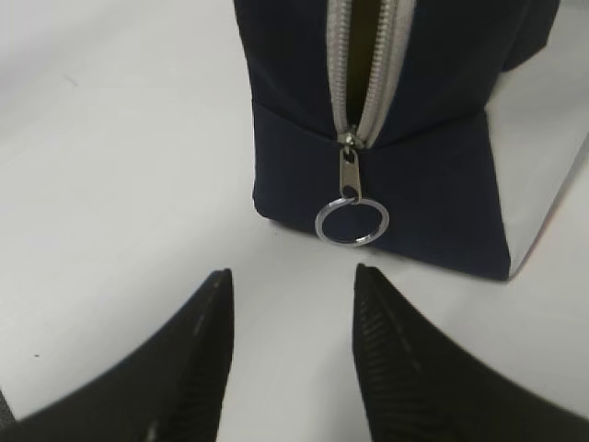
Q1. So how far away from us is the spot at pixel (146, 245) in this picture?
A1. 27.0 centimetres

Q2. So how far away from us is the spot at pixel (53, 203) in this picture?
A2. 30.8 centimetres

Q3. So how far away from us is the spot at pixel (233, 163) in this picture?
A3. 30.7 centimetres

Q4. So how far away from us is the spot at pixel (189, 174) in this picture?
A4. 30.6 centimetres

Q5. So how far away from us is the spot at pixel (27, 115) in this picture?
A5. 38.5 centimetres

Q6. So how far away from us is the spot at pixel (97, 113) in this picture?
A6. 37.1 centimetres

